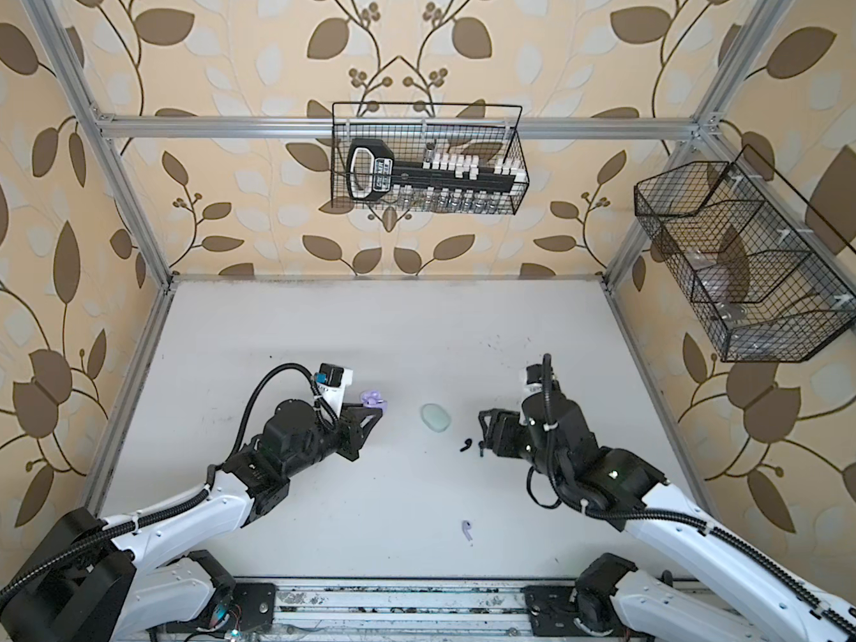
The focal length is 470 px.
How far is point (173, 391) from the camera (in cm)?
102.1
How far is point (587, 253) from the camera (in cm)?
120.3
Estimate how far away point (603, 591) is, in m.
0.64
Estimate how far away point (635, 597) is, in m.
0.61
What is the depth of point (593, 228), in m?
1.13
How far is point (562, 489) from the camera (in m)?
0.57
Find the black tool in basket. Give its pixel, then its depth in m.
(373, 170), 0.847 m
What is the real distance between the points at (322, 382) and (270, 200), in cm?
54.7
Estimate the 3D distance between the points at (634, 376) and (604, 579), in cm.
53.0
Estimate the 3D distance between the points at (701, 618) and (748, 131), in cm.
79.8
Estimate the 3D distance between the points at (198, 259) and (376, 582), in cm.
86.6
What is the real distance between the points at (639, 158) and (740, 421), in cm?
55.8
